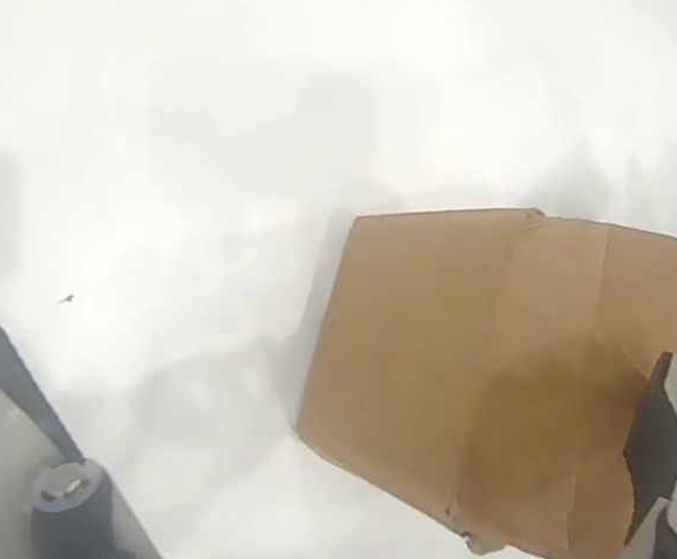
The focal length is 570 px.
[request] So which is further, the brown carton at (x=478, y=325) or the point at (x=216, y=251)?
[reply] the point at (x=216, y=251)
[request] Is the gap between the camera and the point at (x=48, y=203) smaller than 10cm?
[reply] no
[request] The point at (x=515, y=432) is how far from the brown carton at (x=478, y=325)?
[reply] approximately 3.0cm
